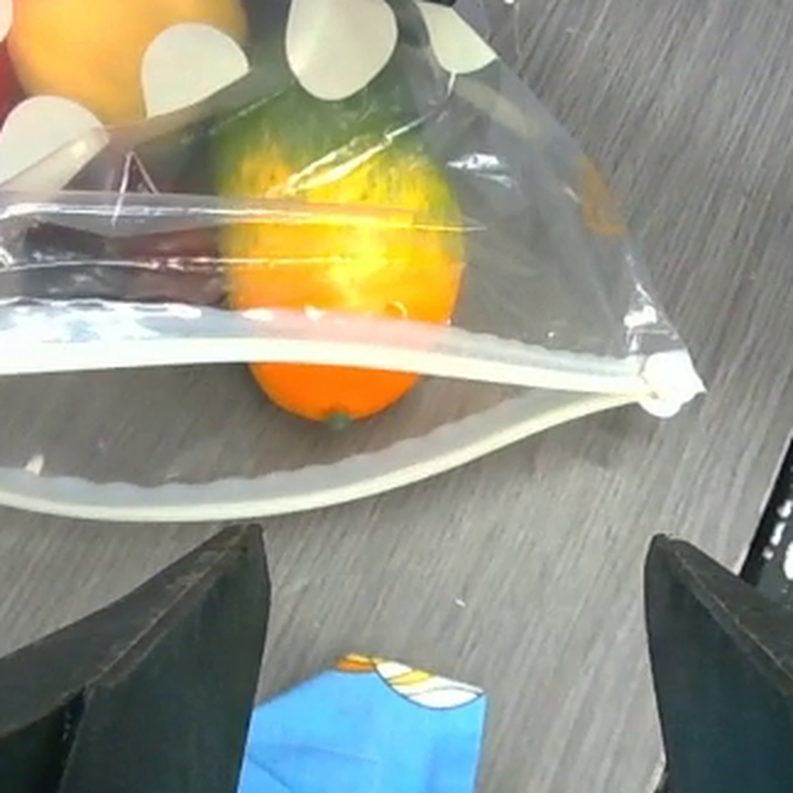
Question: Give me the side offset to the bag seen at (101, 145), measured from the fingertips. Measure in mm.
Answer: 83 mm left

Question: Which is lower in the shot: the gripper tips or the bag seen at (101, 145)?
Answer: the gripper tips

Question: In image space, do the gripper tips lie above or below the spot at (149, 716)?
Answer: above

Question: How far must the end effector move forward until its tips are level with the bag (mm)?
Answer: 111 mm

